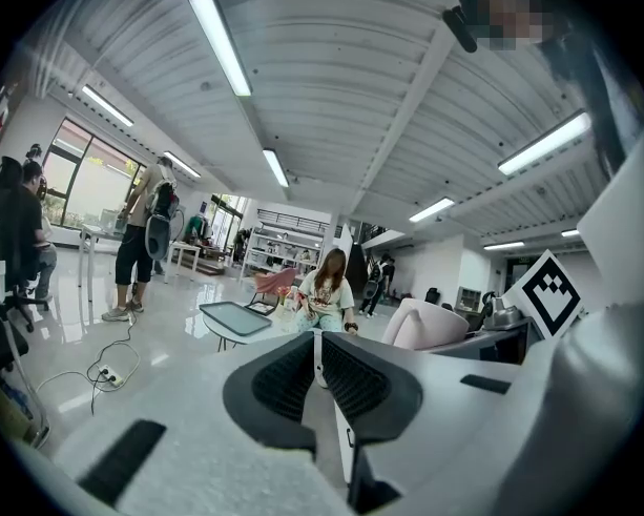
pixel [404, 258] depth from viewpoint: 19.9 feet
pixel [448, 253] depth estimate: 13.7 feet
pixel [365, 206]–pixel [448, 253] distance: 9.8 feet
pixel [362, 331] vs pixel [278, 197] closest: pixel [362, 331]
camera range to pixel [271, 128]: 6.5 feet
